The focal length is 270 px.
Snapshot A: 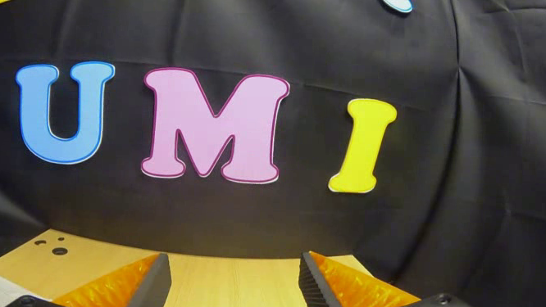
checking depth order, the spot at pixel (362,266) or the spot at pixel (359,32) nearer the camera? the spot at pixel (359,32)
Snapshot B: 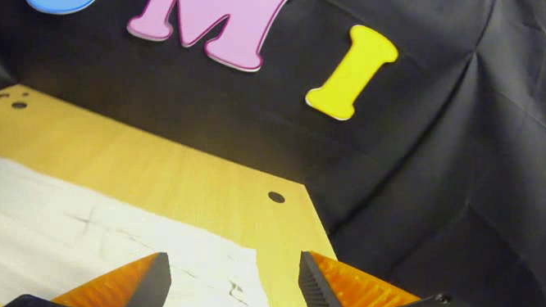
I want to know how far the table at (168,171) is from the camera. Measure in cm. about 62.0 centimetres
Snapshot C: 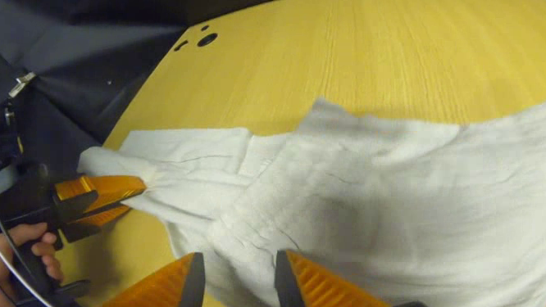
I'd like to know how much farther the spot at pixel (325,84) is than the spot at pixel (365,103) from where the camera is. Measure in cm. about 4.0 centimetres
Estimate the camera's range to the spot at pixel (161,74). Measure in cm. about 53.0 centimetres
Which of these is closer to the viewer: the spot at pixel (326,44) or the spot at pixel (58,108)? the spot at pixel (326,44)
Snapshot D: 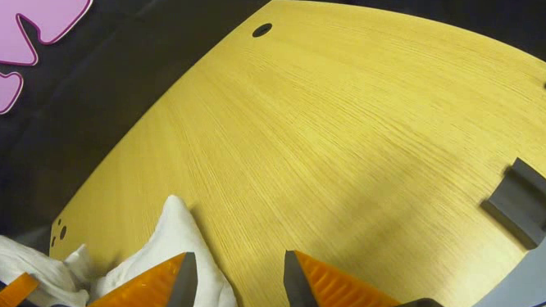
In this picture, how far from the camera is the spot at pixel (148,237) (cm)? about 36.0 centimetres
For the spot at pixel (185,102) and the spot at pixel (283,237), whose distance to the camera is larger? the spot at pixel (185,102)
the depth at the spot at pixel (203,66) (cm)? about 58.5 centimetres
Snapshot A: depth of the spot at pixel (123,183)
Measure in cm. about 61.9 centimetres
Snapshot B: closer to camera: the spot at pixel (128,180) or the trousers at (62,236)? the trousers at (62,236)
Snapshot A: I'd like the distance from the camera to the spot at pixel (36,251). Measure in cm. about 50.9 centimetres
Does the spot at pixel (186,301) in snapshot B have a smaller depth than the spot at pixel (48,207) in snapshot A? yes
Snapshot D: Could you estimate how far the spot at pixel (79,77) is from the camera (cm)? about 44.6 centimetres
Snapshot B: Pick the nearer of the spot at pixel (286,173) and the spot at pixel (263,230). the spot at pixel (263,230)
